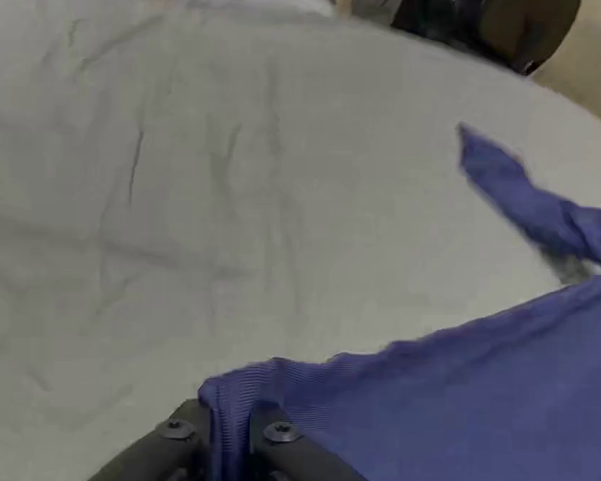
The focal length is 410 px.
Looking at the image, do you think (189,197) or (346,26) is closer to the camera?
(189,197)

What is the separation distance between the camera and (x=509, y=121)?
67.4cm

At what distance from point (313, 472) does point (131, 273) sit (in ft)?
0.769

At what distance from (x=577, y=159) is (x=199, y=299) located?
29.78 inches

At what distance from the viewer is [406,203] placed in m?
0.415

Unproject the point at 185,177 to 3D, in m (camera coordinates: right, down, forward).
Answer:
(-0.102, -0.057, 0.351)

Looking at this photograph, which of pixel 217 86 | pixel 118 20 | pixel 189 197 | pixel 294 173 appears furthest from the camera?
pixel 118 20

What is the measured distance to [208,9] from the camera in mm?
656

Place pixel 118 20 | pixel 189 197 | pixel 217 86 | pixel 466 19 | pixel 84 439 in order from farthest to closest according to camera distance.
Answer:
pixel 466 19
pixel 118 20
pixel 217 86
pixel 189 197
pixel 84 439

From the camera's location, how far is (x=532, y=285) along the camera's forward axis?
392 mm

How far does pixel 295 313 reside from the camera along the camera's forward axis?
0.294 meters

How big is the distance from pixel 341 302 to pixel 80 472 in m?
0.216

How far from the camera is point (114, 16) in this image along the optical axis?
22.00 inches

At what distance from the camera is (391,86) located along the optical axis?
610 mm

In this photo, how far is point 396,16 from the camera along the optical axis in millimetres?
1676

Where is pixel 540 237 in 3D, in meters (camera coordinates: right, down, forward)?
(0.290, -0.002, 0.441)

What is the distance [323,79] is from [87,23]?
38.2 centimetres

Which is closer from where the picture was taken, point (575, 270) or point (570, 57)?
point (575, 270)

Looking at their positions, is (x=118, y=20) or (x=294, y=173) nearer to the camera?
(x=294, y=173)

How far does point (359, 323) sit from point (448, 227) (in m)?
0.170

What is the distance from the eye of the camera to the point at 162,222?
0.310 m

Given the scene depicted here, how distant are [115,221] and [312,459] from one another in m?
0.271

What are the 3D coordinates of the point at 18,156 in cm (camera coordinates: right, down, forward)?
(-25.8, -7.8, 30.9)
